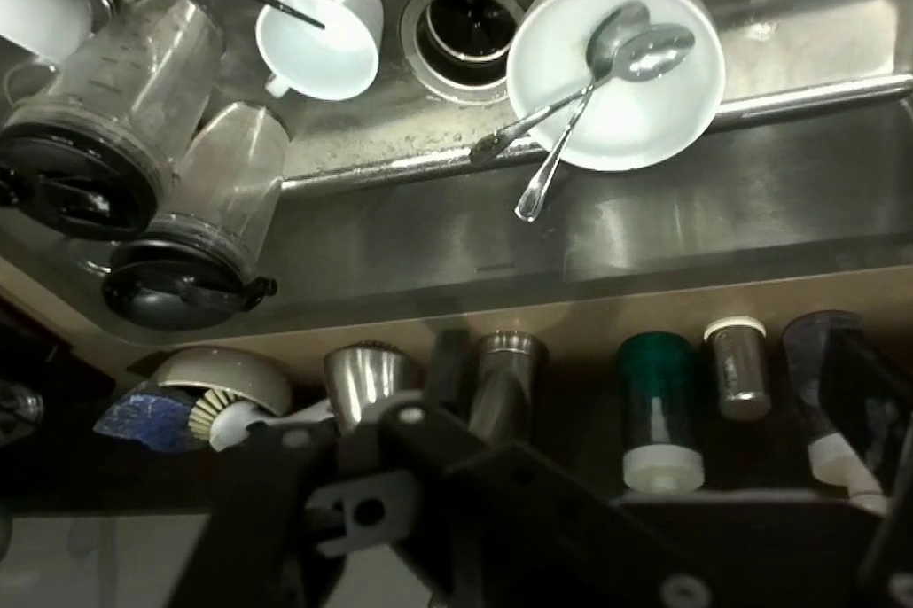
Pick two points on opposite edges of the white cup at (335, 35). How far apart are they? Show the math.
Physical size ≈ 8.6 cm
Edges: (255, 35), (380, 35)
Size in the image = 380 − 255 = 125 px
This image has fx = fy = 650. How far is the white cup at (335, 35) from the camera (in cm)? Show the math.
Depth = focal length × physical size ÷ size in the image = 650 × 8.6 ÷ 125 = 44.7 cm
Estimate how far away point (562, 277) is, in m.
0.528
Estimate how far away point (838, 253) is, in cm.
47.3
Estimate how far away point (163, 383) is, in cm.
56.5
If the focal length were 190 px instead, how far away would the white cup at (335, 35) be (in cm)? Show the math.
Depth = focal length × physical size ÷ size in the image = 190 × 8.6 ÷ 125 = 13.1 cm
